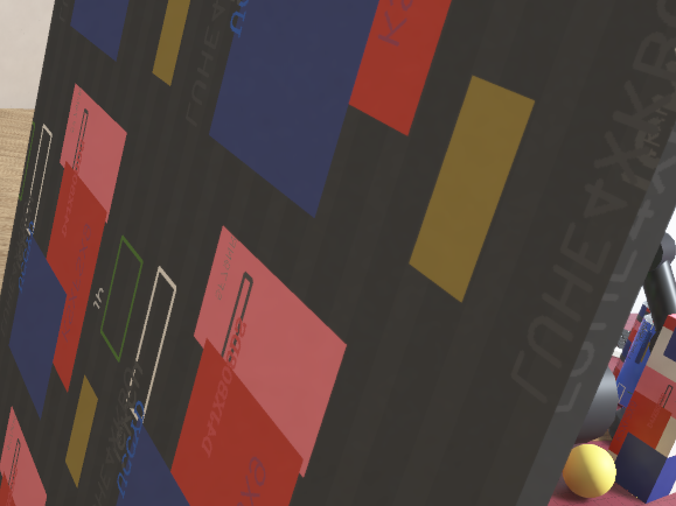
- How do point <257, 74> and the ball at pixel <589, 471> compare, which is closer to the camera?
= point <257, 74>
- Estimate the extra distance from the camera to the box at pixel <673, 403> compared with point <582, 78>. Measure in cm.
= 58.8
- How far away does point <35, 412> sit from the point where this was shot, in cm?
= 85.8
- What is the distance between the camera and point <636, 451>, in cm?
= 93.1
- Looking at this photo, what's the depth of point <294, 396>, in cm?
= 46.3
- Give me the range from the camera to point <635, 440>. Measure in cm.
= 93.3
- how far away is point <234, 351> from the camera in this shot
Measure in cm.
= 52.4
